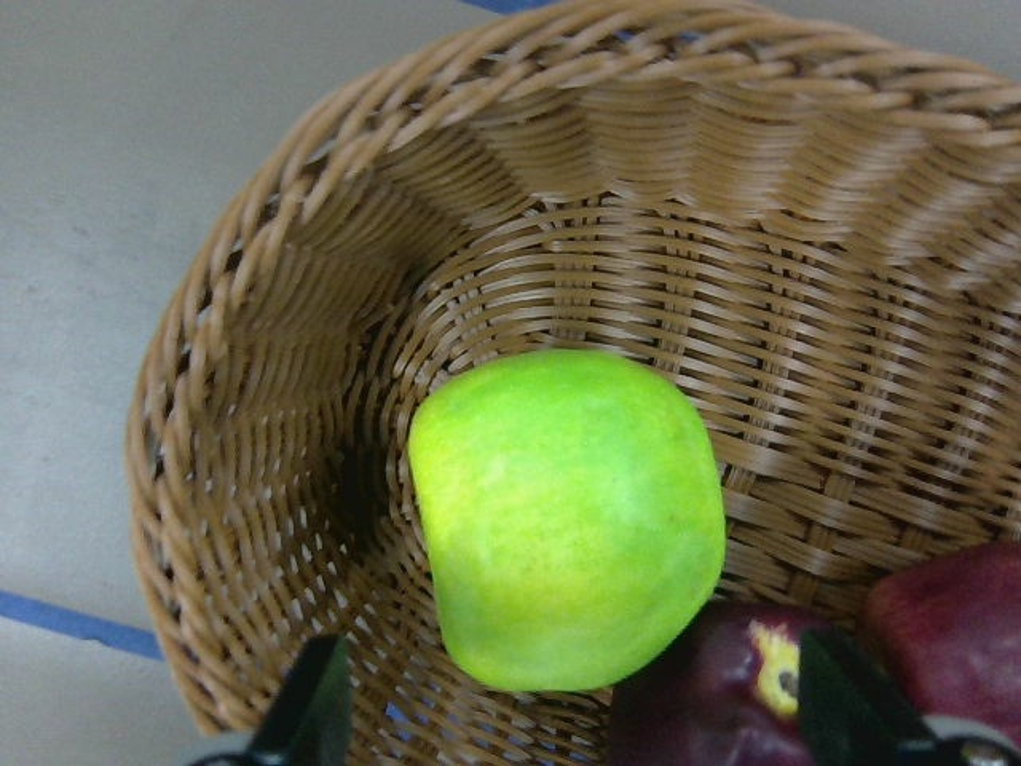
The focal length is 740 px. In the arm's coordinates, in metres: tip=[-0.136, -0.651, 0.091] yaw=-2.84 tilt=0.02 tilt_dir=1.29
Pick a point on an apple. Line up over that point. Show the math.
Apple: pixel (565, 474)
Where the gripper would land: (567, 636)
Error right in the image ≈ 0.000 m
Error up in the image ≈ 0.038 m
Image right, in the arm's axes = (cos(yaw), sin(yaw)) = (cos(-2.84), sin(-2.84)) = (-0.955, -0.297)
Image up, in the arm's axes = (-sin(yaw), cos(yaw)) = (0.297, -0.955)
Move = error right × image right + error up × image up = 0.000 × (-0.955, -0.297) + 0.038 × (0.297, -0.955) = (0.011, -0.036) m
Goal = tip + move = (-0.136, -0.651) + (0.011, -0.036) = (-0.125, -0.687) m
Distance to move = √(0.011² + (-0.036)²) = 0.038 m
Lined up before moving (within 0.02 m)? 0.038 ≥ 0.02, so no
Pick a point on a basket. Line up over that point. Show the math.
Basket: pixel (742, 198)
Where the gripper would land: (567, 636)
Error right in the image ≈ 0.055 m
Error up in the image ≈ 0.105 m
Image right, in the arm's axes = (cos(yaw), sin(yaw)) = (cos(-2.84), sin(-2.84)) = (-0.955, -0.297)
Image up, in the arm's axes = (-sin(yaw), cos(yaw)) = (0.297, -0.955)
Move = error right × image right + error up × image up = 0.055 × (-0.955, -0.297) + 0.105 × (0.297, -0.955) = (-0.021, -0.117) m
Goal = tip + move = (-0.136, -0.651) + (-0.021, -0.117) = (-0.157, -0.768) m
Distance to move = √((-0.021)² + (-0.117)²) = 0.119 m
Lined up before moving (within 0.02 m)? 0.119 ≥ 0.02, so no
